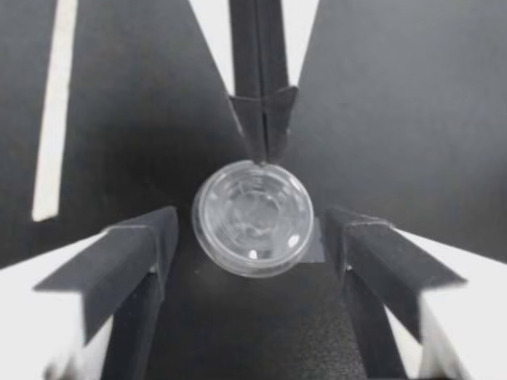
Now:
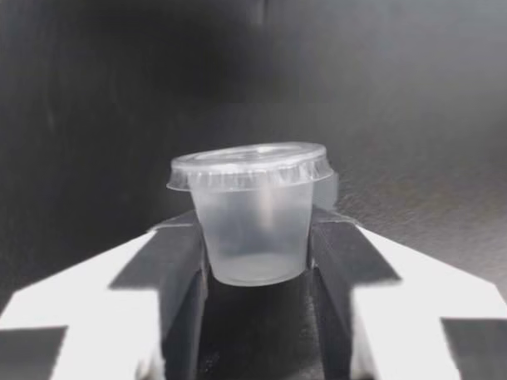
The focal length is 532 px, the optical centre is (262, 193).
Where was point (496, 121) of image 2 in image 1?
[434, 170]
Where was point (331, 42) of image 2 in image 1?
[300, 128]
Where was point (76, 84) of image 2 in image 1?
[121, 172]
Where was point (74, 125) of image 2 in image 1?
[121, 200]
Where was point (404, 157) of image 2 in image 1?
[368, 201]
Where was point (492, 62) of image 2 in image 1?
[422, 130]
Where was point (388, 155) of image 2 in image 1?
[355, 200]
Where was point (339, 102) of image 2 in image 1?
[312, 168]
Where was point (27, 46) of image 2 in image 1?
[85, 151]
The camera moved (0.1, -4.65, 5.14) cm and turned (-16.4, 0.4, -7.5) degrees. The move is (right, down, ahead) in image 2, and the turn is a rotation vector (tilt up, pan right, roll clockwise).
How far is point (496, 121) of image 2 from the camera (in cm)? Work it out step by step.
In image 1: (434, 170)
Lens distortion: small
With the camera's turn undone = (434, 170) rotated by (16.4, -0.4, 7.5) degrees = (450, 36)
Parallax in y = 36 - 121 = -85 px
Pixels from centre = 36 - 193 = -157 px
Depth = (focal length * move down - pixels from centre * move ahead) / parallax = (532 * (-4.65) - (-157) * 5.14) / (-85) = (-2473.8 - (-806.98)) / (-85) = -1666.82 / (-85) = 19.6 cm
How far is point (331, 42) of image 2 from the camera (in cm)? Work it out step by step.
In image 1: (300, 128)
Lens distortion: small
With the camera's turn undone = (300, 128) rotated by (16.4, -0.4, 7.5) degrees = (318, -30)
Parallax in y = -30 - 42 = -72 px
Pixels from centre = -30 - 193 = -223 px
Depth = (focal length * move down - pixels from centre * move ahead) / parallax = (532 * (-4.65) - (-223) * 5.14) / (-72) = (-2473.8 - (-1146.22)) / (-72) = -1327.58 / (-72) = 18.4 cm
